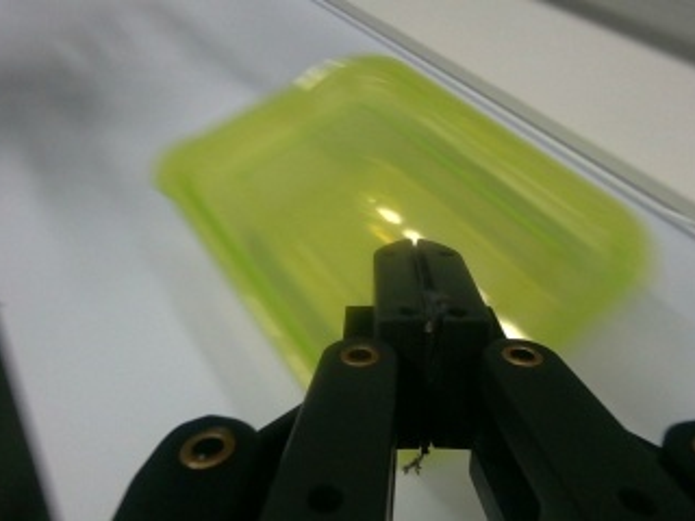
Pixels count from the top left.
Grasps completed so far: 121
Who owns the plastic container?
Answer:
Can't tell from the photo.
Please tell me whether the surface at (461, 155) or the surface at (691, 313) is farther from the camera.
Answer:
surface at (461, 155)
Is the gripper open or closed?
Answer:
The gripper is closed, with its fingertips together.
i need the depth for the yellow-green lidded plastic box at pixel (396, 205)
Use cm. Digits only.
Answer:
22.2
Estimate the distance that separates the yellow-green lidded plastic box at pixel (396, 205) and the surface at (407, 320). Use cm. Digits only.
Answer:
14.9
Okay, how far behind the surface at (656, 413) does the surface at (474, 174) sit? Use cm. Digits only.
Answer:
7.4
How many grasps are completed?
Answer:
121 grasps
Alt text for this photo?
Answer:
A black gripper in front of a shiny yellow-green plastic container on a white surface.
